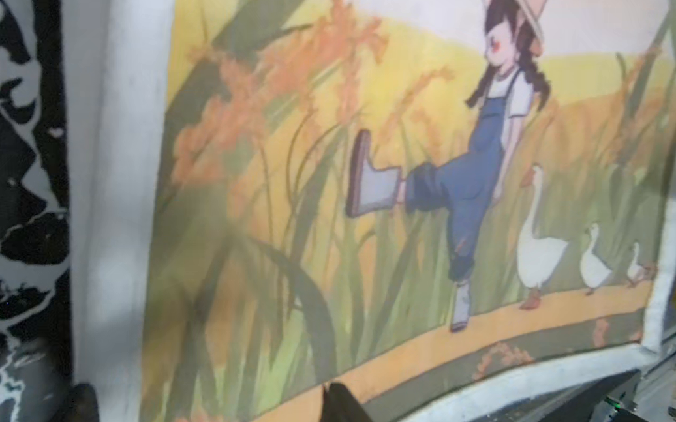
**Question:** Kindly provide the distance between the surface at [91, 205] and the canvas bag seen at [413, 119].
1) 98 mm
2) 50 mm
**Answer:** 1)

**Question:** The surface at [269, 353] — depth?
1) 148 mm
2) 78 mm
3) 280 mm
4) 530 mm
**Answer:** 1)

**Question:** Which of the surface at [662, 63] and the canvas bag seen at [413, 119] is the camera farther from?
1) the canvas bag seen at [413, 119]
2) the surface at [662, 63]
**Answer:** 2)

**Question:** What's the range from the camera to the surface at [11, 147]?
1) 80 mm
2) 145 mm
3) 470 mm
4) 261 mm
**Answer:** 1)

**Question:** Which one is more distant from the lens: the surface at [109, 115] or the surface at [265, 263]?
1) the surface at [265, 263]
2) the surface at [109, 115]
**Answer:** 1)

**Question:** which one closer to camera, the surface at [91, 205] or the surface at [423, 75]?
1) the surface at [423, 75]
2) the surface at [91, 205]
**Answer:** 2)

